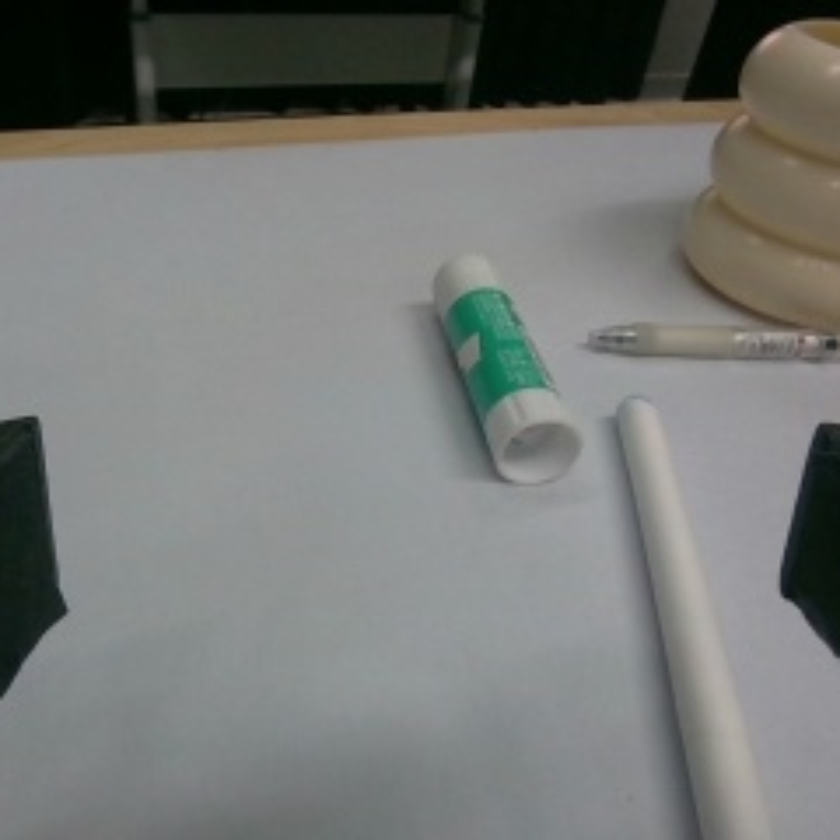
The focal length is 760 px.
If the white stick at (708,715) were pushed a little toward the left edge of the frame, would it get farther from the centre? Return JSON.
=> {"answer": "no"}
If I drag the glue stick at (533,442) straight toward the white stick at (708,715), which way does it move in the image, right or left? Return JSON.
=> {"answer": "right"}
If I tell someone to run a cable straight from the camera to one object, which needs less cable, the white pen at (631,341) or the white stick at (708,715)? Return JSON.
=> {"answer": "the white stick"}
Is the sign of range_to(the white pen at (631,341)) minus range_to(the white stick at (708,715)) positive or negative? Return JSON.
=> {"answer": "positive"}
